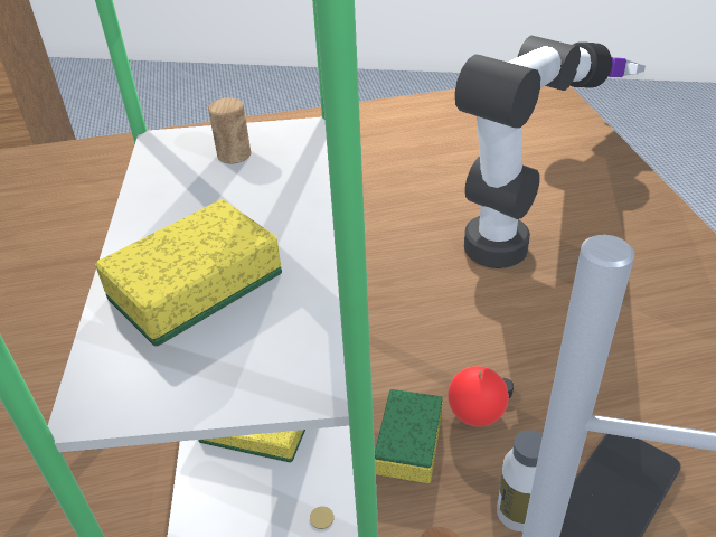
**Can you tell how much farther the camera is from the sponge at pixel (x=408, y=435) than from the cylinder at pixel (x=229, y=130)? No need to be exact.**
103 mm

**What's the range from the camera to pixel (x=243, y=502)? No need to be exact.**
708 mm

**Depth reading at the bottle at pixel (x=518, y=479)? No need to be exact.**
635 mm

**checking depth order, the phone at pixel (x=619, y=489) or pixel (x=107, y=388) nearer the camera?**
pixel (x=107, y=388)

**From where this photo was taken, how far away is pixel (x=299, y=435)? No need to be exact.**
751 mm

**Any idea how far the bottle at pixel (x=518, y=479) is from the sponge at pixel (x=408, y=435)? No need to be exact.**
134 mm

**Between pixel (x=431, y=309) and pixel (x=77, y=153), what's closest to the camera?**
pixel (x=431, y=309)

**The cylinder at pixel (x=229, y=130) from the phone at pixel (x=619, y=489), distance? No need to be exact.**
507 mm

